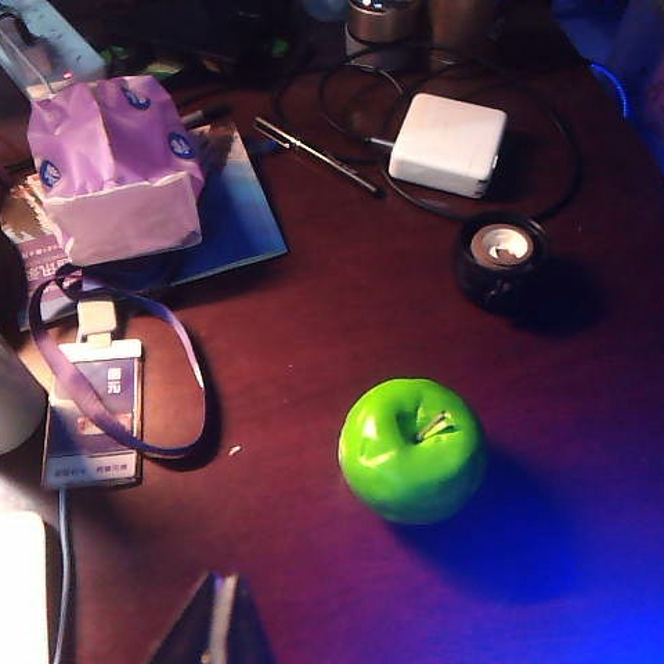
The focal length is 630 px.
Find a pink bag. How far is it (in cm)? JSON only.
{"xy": [111, 144], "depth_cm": 42.9}
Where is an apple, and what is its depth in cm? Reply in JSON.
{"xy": [412, 457], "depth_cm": 32.8}
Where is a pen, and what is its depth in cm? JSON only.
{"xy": [287, 139], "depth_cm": 55.0}
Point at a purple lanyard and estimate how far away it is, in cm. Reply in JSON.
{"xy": [74, 381], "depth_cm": 42.9}
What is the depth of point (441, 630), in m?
0.35
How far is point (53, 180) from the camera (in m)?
0.43
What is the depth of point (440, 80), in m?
0.58
